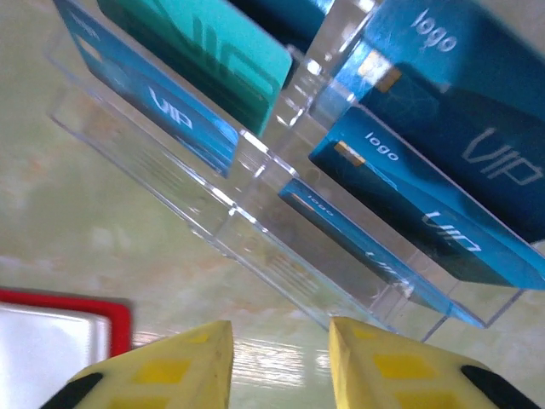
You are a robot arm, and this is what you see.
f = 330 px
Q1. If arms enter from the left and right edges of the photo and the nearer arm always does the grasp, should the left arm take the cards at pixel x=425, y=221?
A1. No.

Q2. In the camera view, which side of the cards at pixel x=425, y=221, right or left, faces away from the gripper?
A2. Right.

